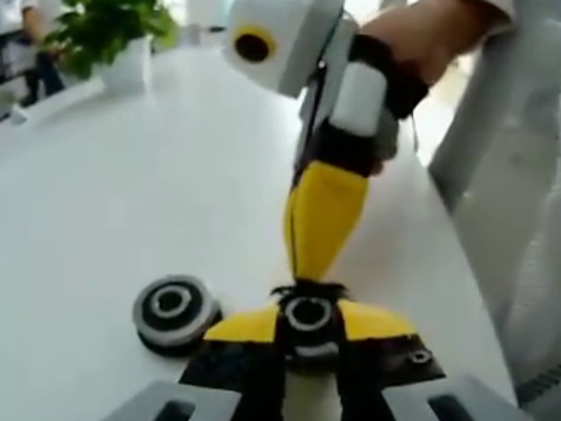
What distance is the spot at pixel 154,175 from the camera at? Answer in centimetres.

29.6

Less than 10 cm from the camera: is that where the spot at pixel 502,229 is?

no

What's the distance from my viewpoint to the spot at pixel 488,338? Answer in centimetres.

11.9

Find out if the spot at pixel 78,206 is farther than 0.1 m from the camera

yes

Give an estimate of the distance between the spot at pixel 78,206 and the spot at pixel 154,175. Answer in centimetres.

8.4

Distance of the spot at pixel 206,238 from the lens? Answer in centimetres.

20.9

